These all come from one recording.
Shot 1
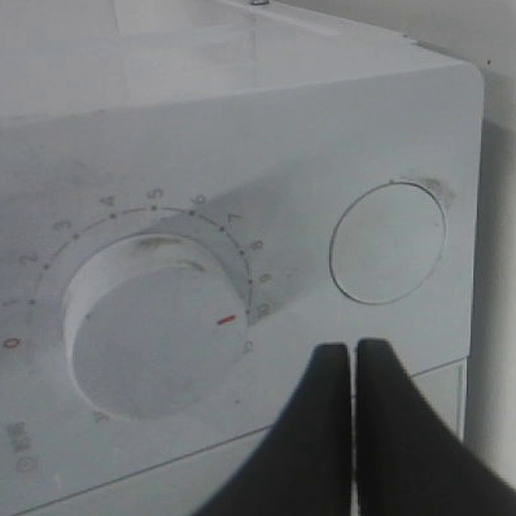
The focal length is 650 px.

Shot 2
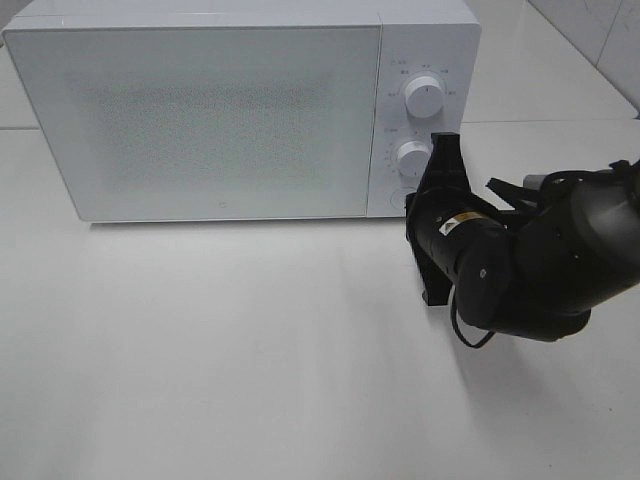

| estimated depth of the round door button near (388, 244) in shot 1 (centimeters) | 17.2 |
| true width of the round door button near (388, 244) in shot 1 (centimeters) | 3.5 |
